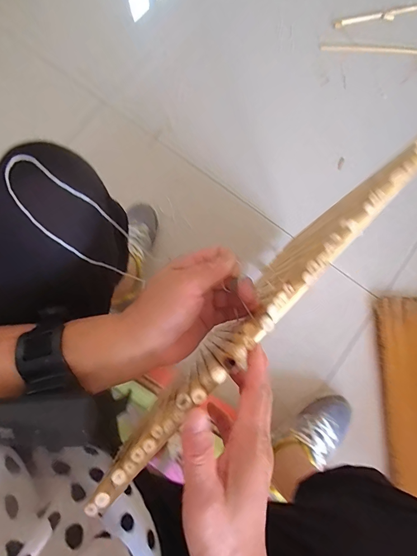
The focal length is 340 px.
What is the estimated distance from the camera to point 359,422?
69.1 centimetres

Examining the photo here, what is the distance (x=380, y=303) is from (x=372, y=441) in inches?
11.36

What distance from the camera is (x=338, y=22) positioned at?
88.2 centimetres

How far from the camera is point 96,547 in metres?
0.27

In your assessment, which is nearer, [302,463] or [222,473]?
[222,473]

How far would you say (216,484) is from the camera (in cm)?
20.7

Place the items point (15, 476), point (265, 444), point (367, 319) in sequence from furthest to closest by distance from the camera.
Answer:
point (367, 319) → point (15, 476) → point (265, 444)

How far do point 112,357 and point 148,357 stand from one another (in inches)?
1.11

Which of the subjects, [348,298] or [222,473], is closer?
[222,473]

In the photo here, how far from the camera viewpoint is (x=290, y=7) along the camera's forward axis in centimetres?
87.2

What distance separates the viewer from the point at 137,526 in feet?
1.10

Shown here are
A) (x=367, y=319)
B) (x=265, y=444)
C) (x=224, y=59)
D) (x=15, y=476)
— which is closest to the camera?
(x=265, y=444)

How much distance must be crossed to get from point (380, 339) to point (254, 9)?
0.88 metres

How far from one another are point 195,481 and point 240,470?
0.110 ft

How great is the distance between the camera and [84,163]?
343 mm

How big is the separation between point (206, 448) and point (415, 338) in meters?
0.69

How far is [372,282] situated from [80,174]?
0.67 metres

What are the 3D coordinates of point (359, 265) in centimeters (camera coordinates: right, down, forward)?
(35.3, -2.9, 78.1)

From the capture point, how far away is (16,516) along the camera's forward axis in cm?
25.0

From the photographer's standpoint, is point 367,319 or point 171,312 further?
point 367,319

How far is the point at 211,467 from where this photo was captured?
209 millimetres

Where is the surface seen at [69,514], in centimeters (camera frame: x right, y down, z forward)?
(-11.4, 19.5, 27.8)

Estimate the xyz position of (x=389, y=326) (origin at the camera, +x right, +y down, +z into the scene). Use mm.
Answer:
(402, 109, 740)
